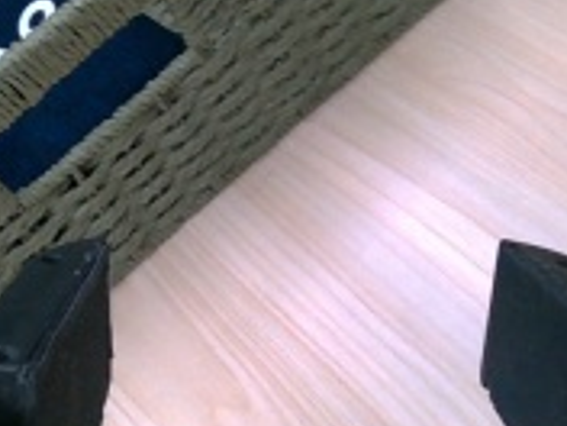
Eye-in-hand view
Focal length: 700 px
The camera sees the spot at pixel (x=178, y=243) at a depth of 30.3 cm.
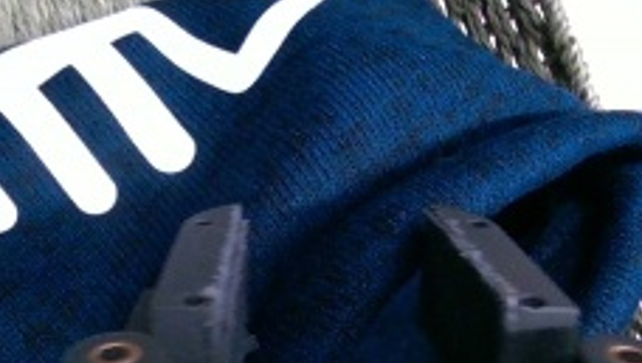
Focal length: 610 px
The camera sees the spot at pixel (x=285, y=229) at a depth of 10.4 cm.
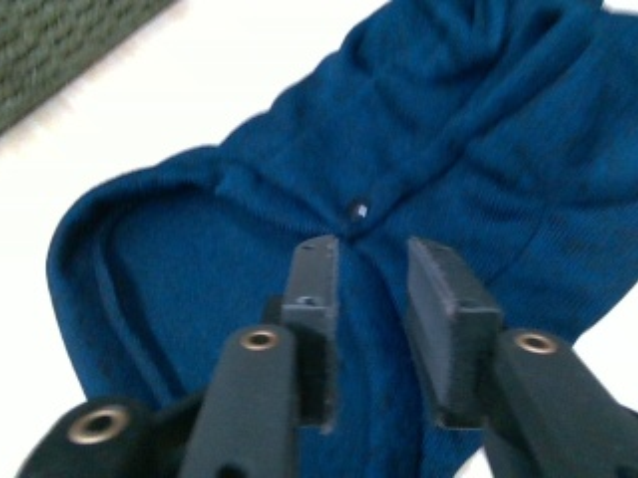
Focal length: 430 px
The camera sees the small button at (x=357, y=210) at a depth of 20.9 cm.
